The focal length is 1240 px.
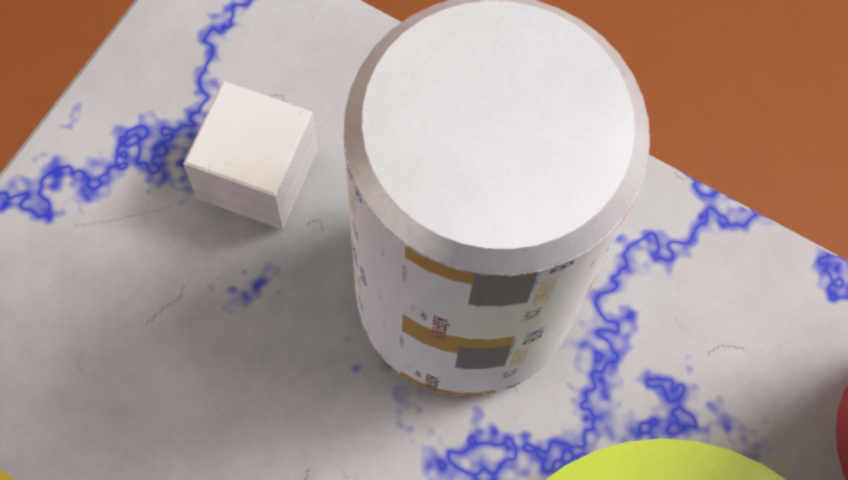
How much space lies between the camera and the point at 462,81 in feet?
0.88

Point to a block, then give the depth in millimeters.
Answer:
[252,154], 361 millimeters

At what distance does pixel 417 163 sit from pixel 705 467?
135mm

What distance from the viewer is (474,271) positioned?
0.843 feet

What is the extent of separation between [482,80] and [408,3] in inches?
40.28

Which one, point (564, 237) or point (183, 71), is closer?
point (564, 237)

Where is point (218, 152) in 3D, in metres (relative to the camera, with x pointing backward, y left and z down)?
(-0.361, 0.060, -0.025)

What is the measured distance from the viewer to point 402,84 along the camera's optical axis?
0.27 metres

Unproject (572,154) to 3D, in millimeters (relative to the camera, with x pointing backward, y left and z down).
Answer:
(-262, -31, -18)

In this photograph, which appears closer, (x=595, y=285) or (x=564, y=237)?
(x=564, y=237)

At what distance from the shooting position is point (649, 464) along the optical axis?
1.110 ft

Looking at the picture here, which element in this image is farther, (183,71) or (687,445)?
(183,71)

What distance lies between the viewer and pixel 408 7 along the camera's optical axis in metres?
1.27

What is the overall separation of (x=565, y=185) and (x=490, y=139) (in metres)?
0.02

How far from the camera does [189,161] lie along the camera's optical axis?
1.181 ft

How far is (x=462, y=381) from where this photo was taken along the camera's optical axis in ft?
1.14

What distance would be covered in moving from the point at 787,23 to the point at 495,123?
3.570 feet

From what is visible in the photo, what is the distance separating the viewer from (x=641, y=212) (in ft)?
1.28
